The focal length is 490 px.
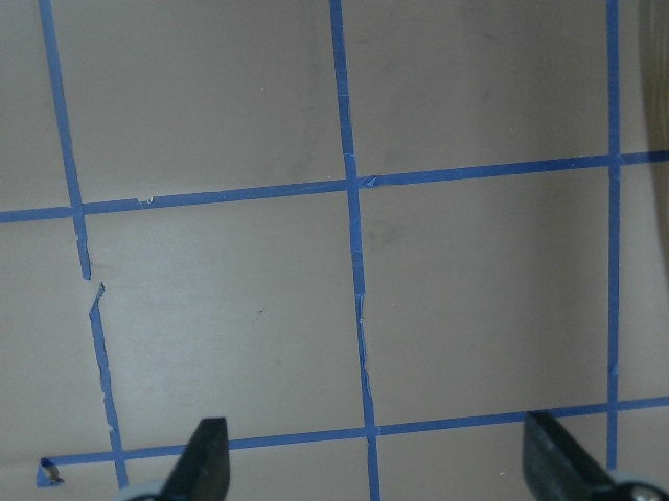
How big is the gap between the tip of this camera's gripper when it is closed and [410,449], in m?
0.35

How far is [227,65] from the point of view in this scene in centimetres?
41.3

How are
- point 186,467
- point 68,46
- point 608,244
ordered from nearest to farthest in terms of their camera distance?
point 186,467 → point 68,46 → point 608,244

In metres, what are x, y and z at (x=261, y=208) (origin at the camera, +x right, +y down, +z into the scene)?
(-0.067, -0.038, 0.434)

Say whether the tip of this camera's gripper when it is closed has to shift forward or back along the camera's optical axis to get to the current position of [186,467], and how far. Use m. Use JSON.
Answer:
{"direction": "back", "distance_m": 0.044}

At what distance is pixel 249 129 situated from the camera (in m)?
0.42

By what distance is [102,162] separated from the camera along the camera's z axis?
0.42 metres

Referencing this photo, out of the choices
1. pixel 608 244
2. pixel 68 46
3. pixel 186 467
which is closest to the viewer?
pixel 186 467

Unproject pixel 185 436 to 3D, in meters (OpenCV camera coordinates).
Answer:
(-0.146, 0.180, 0.469)

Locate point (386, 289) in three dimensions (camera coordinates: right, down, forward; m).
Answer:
(0.046, 0.036, 0.450)

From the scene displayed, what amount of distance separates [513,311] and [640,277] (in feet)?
0.40

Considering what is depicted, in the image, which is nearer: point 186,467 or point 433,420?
point 186,467

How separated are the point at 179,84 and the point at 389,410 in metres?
0.35

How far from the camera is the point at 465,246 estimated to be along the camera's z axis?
0.45m

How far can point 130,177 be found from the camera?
426 mm

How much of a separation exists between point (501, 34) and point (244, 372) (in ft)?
1.25

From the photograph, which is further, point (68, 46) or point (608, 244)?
point (608, 244)

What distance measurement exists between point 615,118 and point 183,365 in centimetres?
45.2

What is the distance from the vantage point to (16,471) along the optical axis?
469mm

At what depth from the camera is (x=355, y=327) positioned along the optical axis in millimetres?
456

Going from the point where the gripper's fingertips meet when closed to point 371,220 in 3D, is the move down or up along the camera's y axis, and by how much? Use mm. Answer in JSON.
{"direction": "up", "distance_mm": 85}

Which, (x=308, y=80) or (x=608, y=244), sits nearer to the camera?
(x=308, y=80)

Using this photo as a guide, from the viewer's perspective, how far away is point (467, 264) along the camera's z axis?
0.45 meters

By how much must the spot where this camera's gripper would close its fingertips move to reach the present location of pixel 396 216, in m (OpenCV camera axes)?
(0.042, -0.088, 0.279)

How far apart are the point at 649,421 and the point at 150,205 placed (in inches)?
20.60

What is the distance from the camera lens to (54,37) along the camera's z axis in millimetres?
405

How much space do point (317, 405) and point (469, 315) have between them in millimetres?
169
